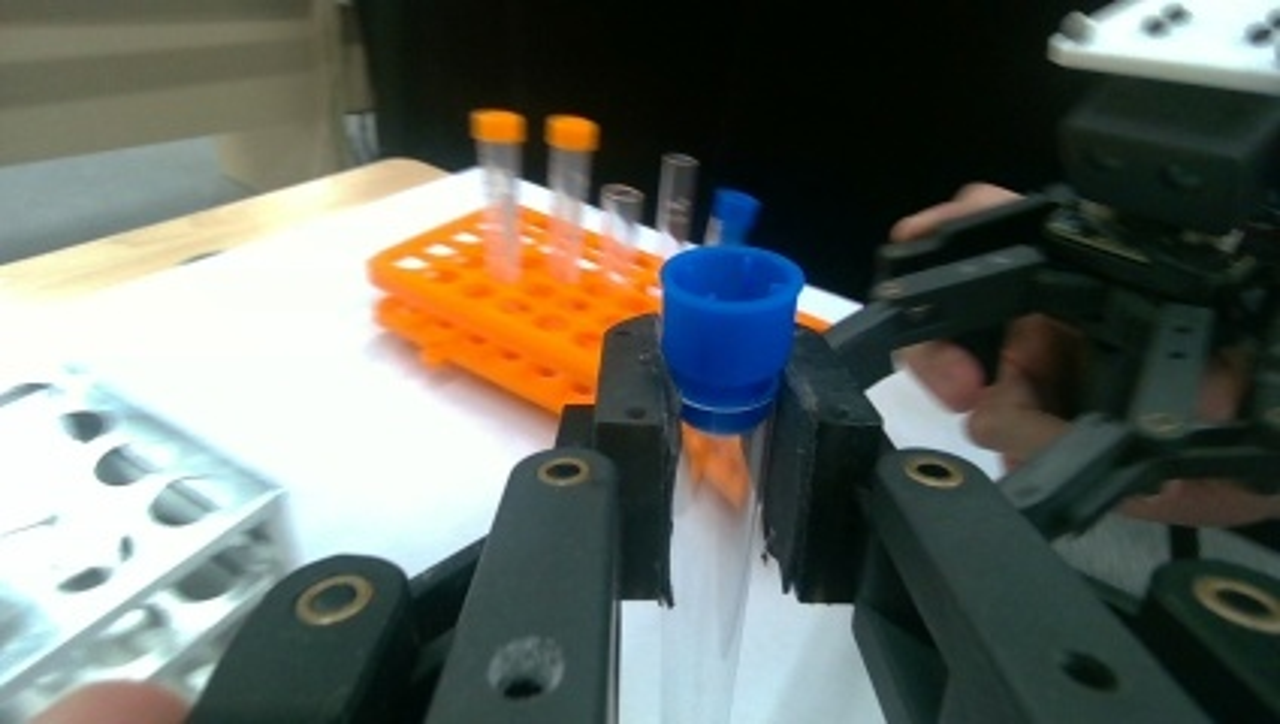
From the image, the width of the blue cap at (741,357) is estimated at 1.8 centimeters.
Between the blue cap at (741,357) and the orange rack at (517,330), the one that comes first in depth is the blue cap.
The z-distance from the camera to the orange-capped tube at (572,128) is 31.4 centimeters.
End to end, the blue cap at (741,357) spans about 2.7 centimeters.
